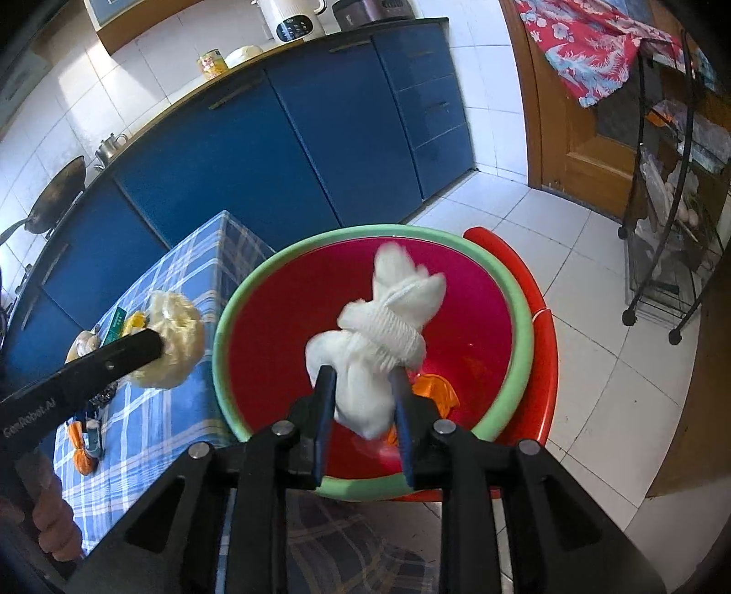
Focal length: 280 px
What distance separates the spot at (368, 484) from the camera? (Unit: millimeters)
130 millimeters
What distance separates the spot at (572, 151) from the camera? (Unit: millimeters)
730 millimeters
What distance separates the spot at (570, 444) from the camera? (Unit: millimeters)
459 millimeters
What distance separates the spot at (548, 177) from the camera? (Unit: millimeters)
908 millimeters
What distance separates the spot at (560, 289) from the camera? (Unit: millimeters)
700 millimeters
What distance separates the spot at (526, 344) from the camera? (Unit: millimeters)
150 millimeters
